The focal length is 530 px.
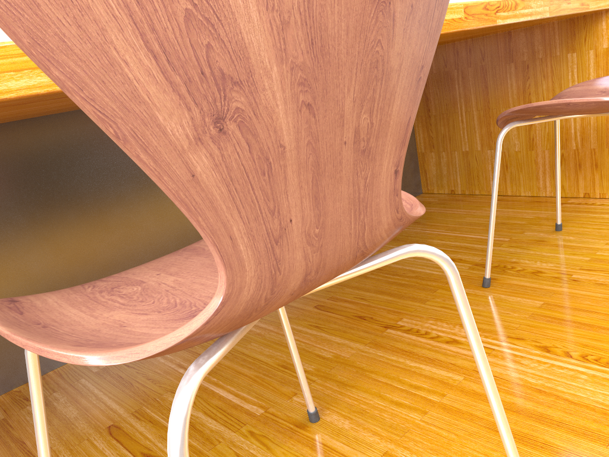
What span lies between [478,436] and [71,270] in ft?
3.09

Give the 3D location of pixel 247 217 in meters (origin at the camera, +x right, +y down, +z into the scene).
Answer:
(-0.04, -0.01, 0.32)

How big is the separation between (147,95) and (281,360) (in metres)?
0.86

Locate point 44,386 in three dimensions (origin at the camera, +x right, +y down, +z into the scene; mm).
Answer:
(-564, 343, 1145)

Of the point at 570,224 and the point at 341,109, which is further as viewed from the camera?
the point at 570,224

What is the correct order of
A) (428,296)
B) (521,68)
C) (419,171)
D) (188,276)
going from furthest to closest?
(419,171)
(521,68)
(428,296)
(188,276)

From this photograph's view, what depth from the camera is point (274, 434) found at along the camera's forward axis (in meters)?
0.84

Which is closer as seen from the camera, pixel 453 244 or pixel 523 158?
pixel 453 244

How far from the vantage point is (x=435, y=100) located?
6.46ft

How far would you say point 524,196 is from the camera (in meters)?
1.84

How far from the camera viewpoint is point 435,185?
209 centimetres

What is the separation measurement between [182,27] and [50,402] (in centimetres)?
103

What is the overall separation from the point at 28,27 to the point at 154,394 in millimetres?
916

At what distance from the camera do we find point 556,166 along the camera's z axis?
1379 millimetres

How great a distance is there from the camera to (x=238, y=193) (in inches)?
12.4

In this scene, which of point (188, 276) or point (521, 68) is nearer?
point (188, 276)

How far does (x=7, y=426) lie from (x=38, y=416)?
23.5 inches

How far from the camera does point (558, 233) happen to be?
56.9 inches

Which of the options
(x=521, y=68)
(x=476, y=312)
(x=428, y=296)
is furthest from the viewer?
(x=521, y=68)

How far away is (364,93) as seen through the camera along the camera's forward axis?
1.21 ft

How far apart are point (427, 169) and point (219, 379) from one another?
1.35m

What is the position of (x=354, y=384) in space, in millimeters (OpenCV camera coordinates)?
(88, 275, 934)

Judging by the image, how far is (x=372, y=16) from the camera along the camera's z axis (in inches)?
13.9
